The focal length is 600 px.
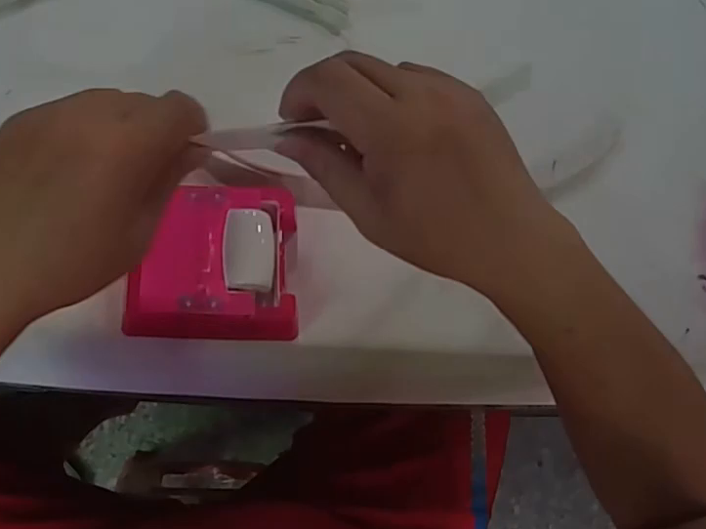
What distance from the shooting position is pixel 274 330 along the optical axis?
0.378m

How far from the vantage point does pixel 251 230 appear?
382mm

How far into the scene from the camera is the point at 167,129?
25.1 cm

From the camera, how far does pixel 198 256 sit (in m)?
0.365

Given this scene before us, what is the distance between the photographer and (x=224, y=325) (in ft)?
1.196

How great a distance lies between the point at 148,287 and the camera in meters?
0.352

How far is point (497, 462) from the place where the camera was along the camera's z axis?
570 mm

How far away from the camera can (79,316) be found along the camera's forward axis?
1.160 ft
